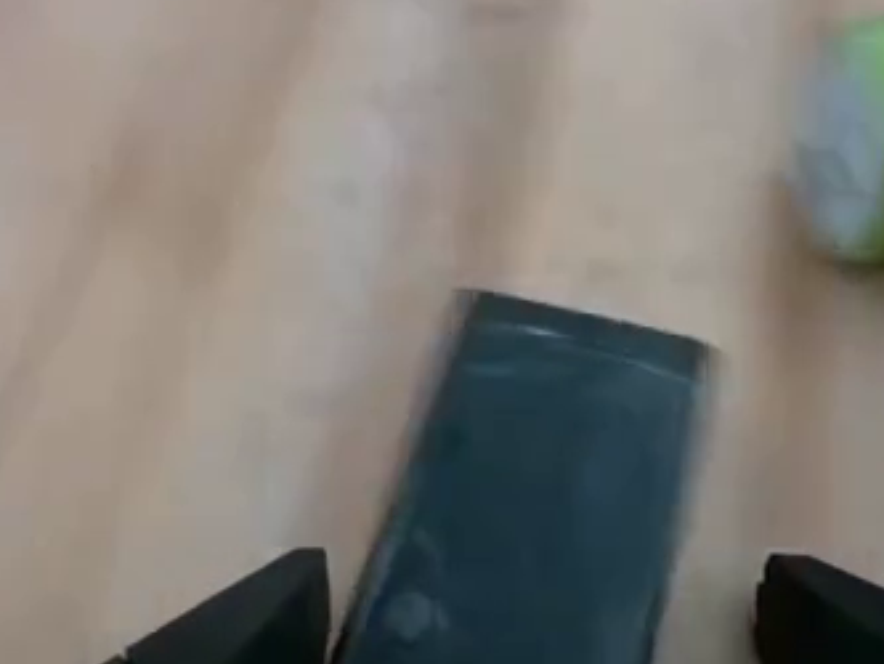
**Looking at this frame, how far are the fingertips from the dark grey block at (518, 598)?**
18 mm.

